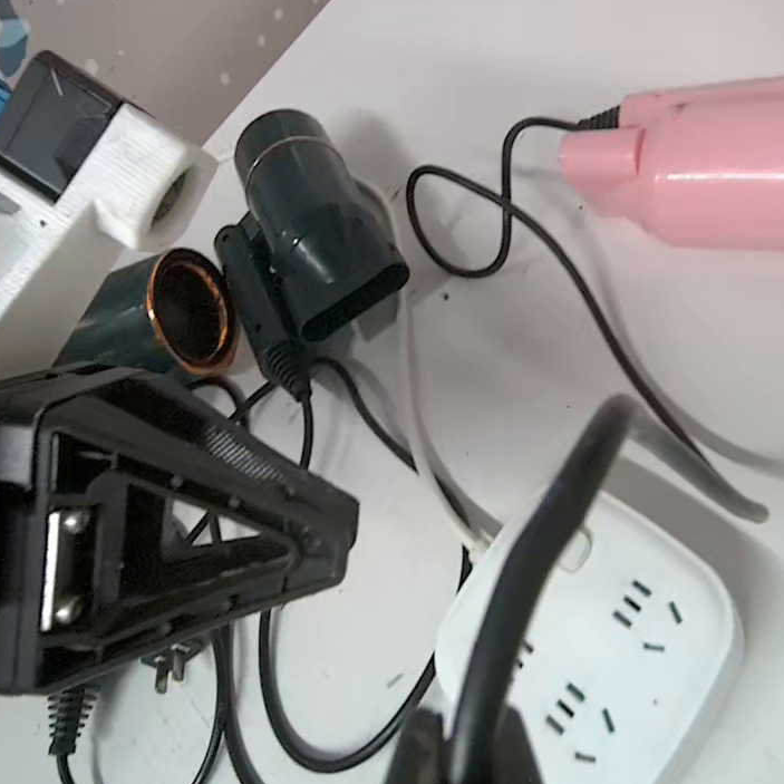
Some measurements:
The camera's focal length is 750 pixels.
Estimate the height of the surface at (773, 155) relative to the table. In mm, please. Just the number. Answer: 62
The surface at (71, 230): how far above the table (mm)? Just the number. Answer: 222
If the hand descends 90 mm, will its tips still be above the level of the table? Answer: yes
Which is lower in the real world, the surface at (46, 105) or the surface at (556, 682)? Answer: surface at (556, 682)
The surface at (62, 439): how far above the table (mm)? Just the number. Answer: 205
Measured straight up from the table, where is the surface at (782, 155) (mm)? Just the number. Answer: 61
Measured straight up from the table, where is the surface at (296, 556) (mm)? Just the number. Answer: 154
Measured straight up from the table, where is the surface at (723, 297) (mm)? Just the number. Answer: 0
